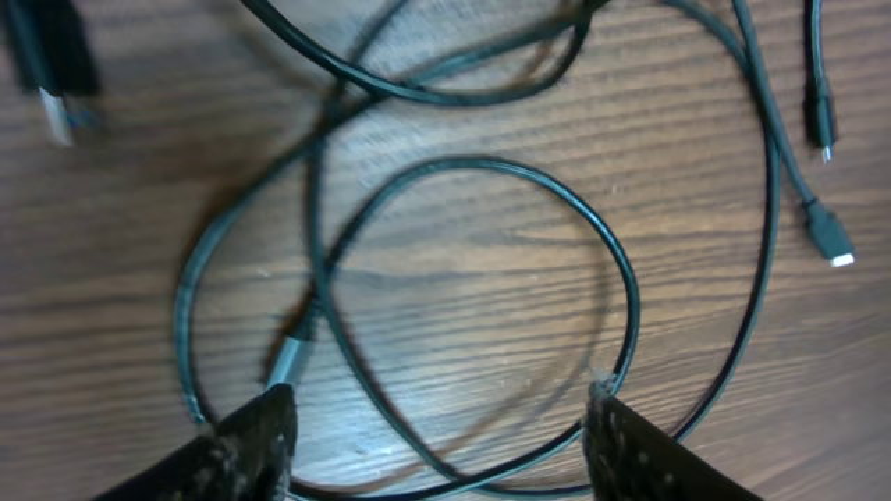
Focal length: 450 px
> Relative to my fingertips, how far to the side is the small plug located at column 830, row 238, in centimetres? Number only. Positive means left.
-19.0
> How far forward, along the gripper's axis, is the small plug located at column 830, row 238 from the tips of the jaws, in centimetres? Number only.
13.1
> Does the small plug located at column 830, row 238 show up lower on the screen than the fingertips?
no
